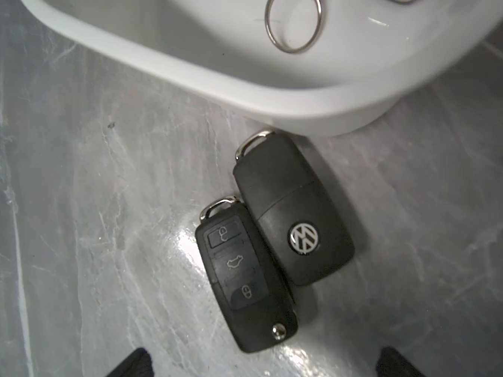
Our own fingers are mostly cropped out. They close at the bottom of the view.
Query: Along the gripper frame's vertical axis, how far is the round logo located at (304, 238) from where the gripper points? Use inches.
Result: The gripper's vertical error to the round logo located at (304, 238), expressed in its own frame, is 1.3 in up.
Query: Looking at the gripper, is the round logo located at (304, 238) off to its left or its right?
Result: Aligning the TCP with the round logo located at (304, 238) requires a shift to the right.
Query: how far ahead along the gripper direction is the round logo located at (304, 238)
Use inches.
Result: Along where the gripper points, the separation between its tips and the round logo located at (304, 238) is 1.2 in.
